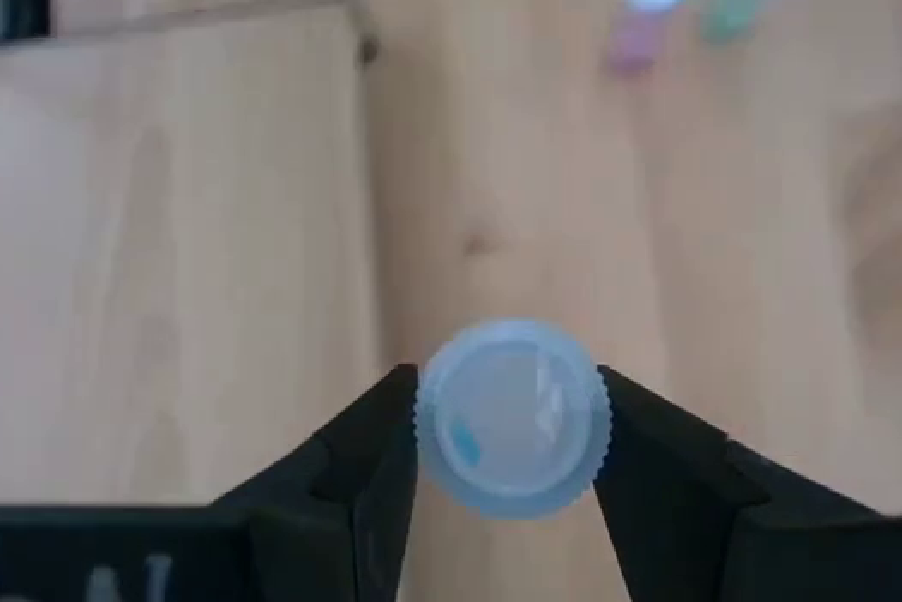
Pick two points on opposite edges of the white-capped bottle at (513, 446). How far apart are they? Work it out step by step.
True span ≈ 3.1 cm
Edge pixels: (513, 319), (513, 518)
Span in pixels = 518 - 319 = 199 px
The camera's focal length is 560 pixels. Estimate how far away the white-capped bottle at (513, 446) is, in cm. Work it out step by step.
Distance = focal length * true span / span in pixels = 560 * 3.1 / 199 = 8.7 cm
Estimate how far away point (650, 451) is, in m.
0.077
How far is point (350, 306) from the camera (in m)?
0.251
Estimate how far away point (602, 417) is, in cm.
9.0
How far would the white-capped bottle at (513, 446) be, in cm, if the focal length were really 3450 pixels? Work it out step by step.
Distance = focal length * true span / span in pixels = 3450 * 3.1 / 199 = 53.7 cm
